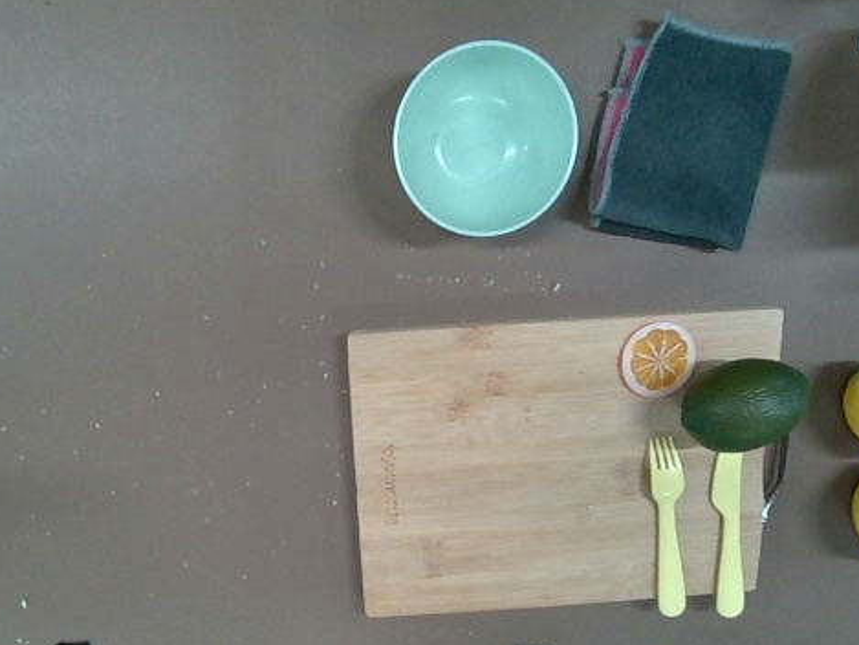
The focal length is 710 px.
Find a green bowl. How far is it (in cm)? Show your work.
Location: (488, 129)
Endpoints: (486, 41), (486, 235)
Apparent size = 235 - 41 = 194 px
Actual size ≈ 12.2 cm
Depth = focal length · actual size / apparent size = 710 · 12.2 / 194 = 44.6 cm
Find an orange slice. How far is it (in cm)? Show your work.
Location: (658, 356)
Endpoints: (621, 359), (695, 359)
Apparent size = 695 - 621 = 74 px
Actual size ≈ 5.6 cm
Depth = focal length · actual size / apparent size = 710 · 5.6 / 74 = 53.7 cm
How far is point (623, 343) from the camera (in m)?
0.533
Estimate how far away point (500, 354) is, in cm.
53.5
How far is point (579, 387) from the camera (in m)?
0.542
